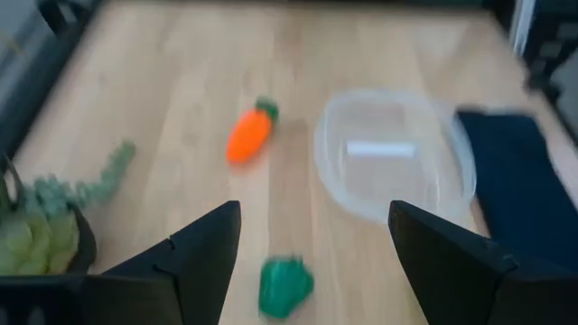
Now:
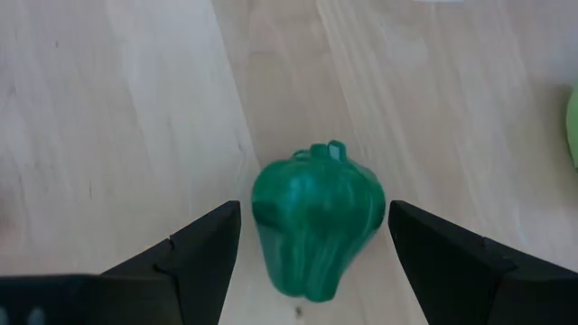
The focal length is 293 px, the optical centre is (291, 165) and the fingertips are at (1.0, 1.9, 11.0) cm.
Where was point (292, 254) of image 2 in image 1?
[269, 293]
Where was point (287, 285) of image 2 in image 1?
[264, 306]
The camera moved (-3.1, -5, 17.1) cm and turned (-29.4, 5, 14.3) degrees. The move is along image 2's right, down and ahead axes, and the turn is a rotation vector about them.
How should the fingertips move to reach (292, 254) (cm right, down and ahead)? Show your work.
Match in image 1: (269, 293)
Lens distortion: small
Corrected for the turn = (269, 293) rotated by (29.4, -5, -14.3) degrees = (258, 141)
Shift in y = 141 - 254 = -113 px
Pixels from centre = 141 - 165 = -24 px
Depth = (focal length * move down - pixels from centre * move ahead) / shift = (293 * (-5) - (-24) * 17.1) / (-113) = (-1465 - (-410.4)) / (-113) = -1054.6 / (-113) = 9.3 cm
Right of the camera = (x - centre x) * depth / focal length = (292 - 291) * 9.3 / 293 = 0.0 cm
Down from the camera = (y - centre y) * depth / focal length = (254 - 165) * 9.3 / 293 = 2.8 cm
Offset = (right, down, depth) - fingertips = (0.0, 2.8, 9.3) - (1.0, 1.9, 11.0) = (-1.0, 0.9, -1.7) cm
Between the fingers? yes
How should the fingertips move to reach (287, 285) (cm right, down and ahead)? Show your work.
Match in image 1: (264, 306)
Lens distortion: small
Corrected for the turn = (264, 306) rotated by (29.4, -5, -14.3) degrees = (256, 153)
Shift in y = 153 - 285 = -132 px
Pixels from centre = 153 - 165 = -12 px
Depth = (focal length * move down - pixels from centre * move ahead) / shift = (293 * (-5) - (-12) * 17.1) / (-132) = (-1465 - (-205.2)) / (-132) = -1259.8 / (-132) = 9.5 cm
Right of the camera = (x - centre x) * depth / focal length = (287 - 291) * 9.5 / 293 = -0.1 cm
Down from the camera = (y - centre y) * depth / focal length = (285 - 165) * 9.5 / 293 = 3.9 cm
Offset = (right, down, depth) - fingertips = (-0.1, 3.9, 9.5) - (1.0, 1.9, 11.0) = (-1.1, 2.0, -1.5) cm
Between the fingers? maybe
